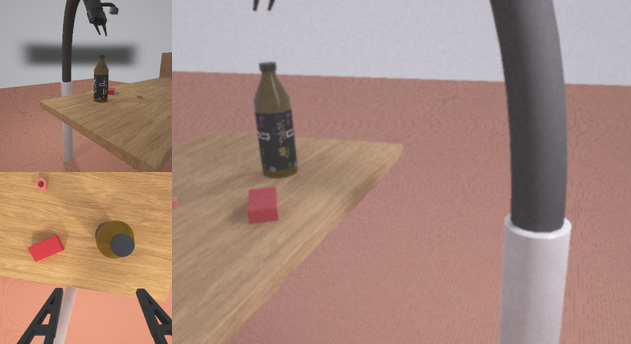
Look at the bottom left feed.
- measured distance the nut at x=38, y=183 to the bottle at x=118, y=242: 0.291 m
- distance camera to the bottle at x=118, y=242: 0.169 m
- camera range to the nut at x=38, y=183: 0.342 m
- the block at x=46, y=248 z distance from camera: 0.367 m
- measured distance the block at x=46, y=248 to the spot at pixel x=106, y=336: 1.243 m
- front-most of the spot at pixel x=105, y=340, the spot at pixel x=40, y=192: the spot at pixel x=40, y=192
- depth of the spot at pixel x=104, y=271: 0.397 m
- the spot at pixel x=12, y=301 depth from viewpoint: 1.242 m
